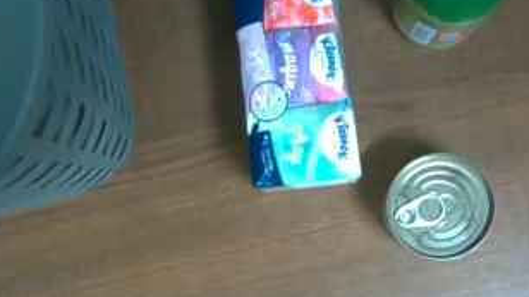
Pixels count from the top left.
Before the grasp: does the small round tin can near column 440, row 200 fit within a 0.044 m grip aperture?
Nope.
